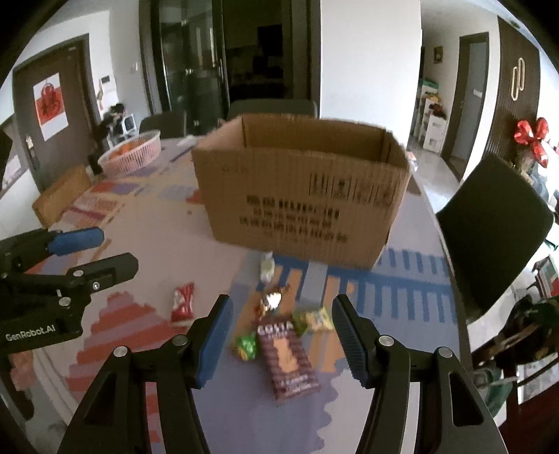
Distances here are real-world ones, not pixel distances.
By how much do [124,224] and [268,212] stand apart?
33.8cm

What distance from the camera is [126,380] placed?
1.81 inches

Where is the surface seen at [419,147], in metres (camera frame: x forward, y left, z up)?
(2.685, -2.167, 1.471)

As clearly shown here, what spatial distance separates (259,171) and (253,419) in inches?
9.66

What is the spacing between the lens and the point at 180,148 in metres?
0.65

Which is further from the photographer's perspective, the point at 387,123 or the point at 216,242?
the point at 387,123

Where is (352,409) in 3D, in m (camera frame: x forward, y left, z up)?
(0.155, -0.068, -0.165)

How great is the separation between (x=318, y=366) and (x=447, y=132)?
365.3cm

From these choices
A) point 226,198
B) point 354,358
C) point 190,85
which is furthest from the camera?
point 190,85

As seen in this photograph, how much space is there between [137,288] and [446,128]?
12.495ft

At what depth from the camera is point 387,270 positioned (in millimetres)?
271

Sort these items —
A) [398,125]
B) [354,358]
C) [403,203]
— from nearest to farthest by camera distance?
[354,358], [403,203], [398,125]

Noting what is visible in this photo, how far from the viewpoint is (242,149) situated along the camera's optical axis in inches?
7.65

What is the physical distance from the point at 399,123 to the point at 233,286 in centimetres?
138.9

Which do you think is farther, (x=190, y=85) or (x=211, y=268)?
(x=190, y=85)

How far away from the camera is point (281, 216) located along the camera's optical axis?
0.797ft

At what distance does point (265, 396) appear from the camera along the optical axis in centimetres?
17.0

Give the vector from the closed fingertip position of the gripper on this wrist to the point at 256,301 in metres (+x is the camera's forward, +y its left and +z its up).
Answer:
(0.119, 0.032, -0.036)

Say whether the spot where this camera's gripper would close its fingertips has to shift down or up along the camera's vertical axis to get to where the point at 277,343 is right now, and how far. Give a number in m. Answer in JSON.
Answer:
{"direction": "down", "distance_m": 0.066}

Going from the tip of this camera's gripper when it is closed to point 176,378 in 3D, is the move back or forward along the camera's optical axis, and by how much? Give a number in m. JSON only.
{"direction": "back", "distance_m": 0.075}

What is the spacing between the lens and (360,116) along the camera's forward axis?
113.1cm

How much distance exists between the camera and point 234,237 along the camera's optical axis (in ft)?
0.98

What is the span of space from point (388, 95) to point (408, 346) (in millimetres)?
1358

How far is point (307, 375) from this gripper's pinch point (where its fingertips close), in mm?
105

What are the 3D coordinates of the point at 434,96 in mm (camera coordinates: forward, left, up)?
(2294, -2516, 2403)

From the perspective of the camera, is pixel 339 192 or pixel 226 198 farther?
pixel 226 198

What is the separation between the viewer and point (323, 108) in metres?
1.17
